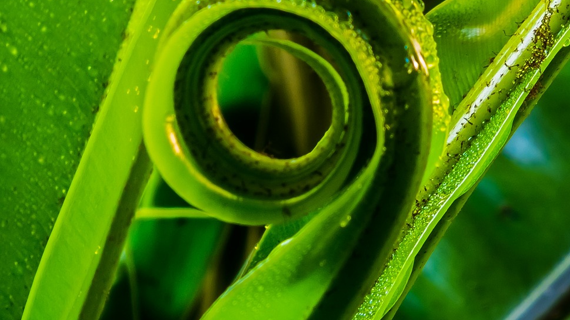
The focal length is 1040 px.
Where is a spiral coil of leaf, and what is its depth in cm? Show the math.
Pixel: (348, 72)
Edges: (156, 162), (418, 4)
Apparent span = sqrt((418 - 156)**2 + (162 - 4)**2) = 306 px
Real span ~ 4.0 cm
Depth = focal length * real span / apparent span = 1040 * 4.0 / 306 = 13.6 cm
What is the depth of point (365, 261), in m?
0.144
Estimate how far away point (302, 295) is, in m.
0.149
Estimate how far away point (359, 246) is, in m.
0.144
